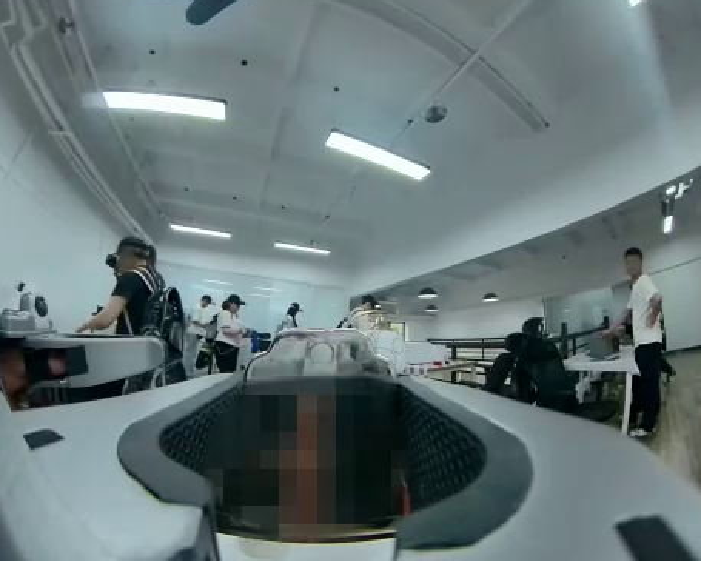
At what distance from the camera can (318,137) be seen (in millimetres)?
2824

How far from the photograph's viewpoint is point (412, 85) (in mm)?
2023

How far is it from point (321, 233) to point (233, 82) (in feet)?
13.264

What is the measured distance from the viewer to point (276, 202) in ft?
14.615

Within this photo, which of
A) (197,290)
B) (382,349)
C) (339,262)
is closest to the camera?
(382,349)

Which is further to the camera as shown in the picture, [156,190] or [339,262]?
[339,262]

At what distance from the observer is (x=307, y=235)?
5.815 metres

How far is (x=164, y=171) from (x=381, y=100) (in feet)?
12.791

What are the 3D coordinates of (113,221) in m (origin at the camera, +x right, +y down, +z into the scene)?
(-4.516, -1.053, 3.005)

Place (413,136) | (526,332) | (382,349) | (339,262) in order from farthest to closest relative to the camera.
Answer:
(339,262), (413,136), (526,332), (382,349)

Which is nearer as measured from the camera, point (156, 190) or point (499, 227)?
point (499, 227)

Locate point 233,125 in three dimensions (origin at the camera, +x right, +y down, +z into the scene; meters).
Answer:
(-1.531, -2.072, 2.453)

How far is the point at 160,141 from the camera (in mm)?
2440

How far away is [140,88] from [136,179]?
1985 millimetres

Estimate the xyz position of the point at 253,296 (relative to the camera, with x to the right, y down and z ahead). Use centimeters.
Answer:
(-229.3, 41.5, 521.6)

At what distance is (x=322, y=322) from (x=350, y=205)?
9.877 feet

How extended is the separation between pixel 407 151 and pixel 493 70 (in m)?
1.596

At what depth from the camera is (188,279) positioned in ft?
14.952

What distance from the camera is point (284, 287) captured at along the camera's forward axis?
18.290ft

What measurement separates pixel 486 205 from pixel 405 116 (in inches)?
64.22

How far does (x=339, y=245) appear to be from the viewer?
631.3 centimetres

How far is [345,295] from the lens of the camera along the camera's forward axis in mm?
6295

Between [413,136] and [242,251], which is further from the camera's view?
[242,251]
